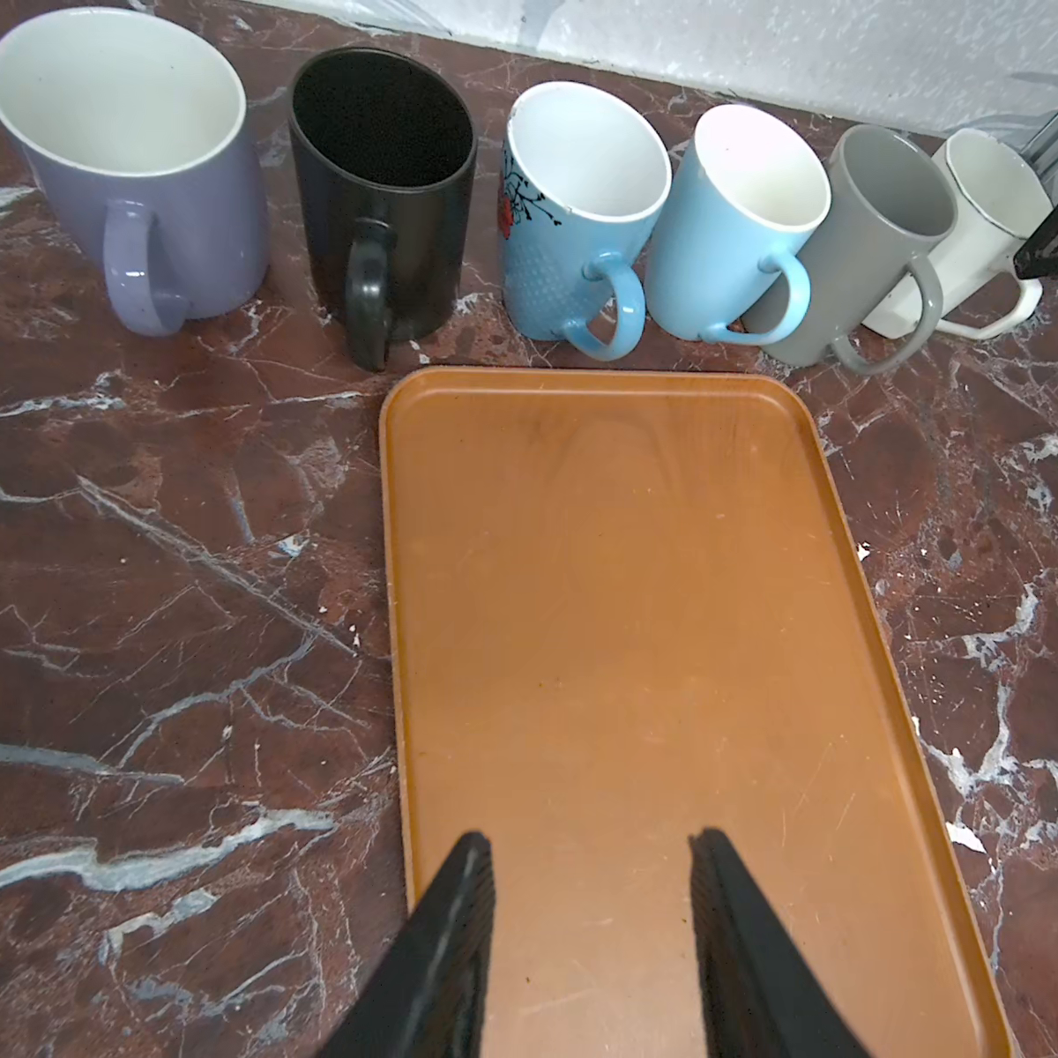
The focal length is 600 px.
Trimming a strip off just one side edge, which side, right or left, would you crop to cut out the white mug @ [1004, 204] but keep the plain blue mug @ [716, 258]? right
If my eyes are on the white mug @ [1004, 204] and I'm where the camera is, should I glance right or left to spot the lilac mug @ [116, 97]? left
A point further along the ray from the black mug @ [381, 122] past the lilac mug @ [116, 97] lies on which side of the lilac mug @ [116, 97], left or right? left
